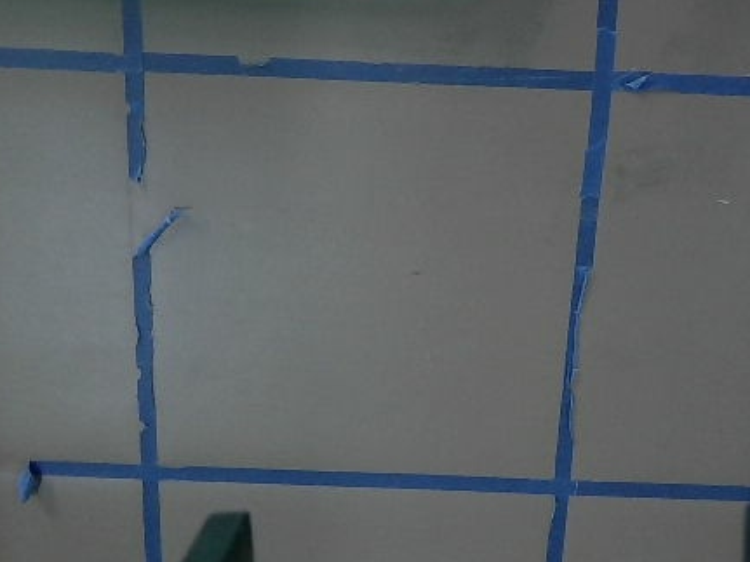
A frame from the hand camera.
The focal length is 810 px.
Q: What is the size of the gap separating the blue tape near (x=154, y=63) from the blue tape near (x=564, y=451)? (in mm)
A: 98
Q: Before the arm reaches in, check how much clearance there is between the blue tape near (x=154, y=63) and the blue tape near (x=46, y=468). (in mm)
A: 231
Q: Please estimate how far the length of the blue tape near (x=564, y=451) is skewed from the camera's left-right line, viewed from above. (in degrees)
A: 89
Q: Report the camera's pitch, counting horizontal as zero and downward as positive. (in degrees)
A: 72
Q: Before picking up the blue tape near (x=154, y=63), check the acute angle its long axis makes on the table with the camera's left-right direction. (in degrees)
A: 1
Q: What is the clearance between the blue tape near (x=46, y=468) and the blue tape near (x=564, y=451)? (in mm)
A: 240
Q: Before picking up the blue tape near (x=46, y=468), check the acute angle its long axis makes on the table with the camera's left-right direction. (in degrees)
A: 1
